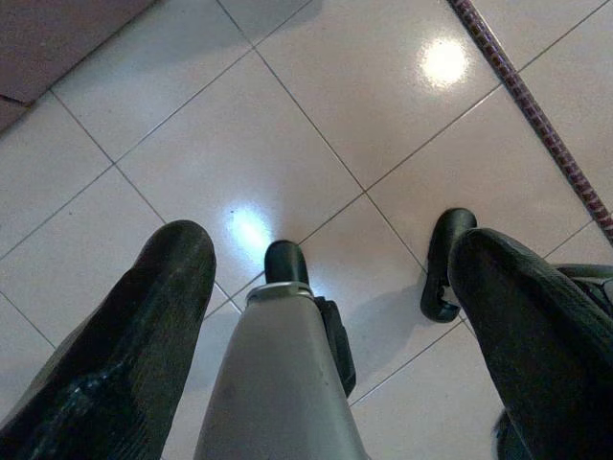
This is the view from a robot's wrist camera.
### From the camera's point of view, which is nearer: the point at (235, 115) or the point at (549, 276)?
point at (549, 276)

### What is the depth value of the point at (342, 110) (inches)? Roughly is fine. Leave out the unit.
25

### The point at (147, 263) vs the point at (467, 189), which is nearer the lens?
point at (147, 263)

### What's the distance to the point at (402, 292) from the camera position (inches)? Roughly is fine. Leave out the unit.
27

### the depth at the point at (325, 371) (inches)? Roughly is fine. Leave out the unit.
7

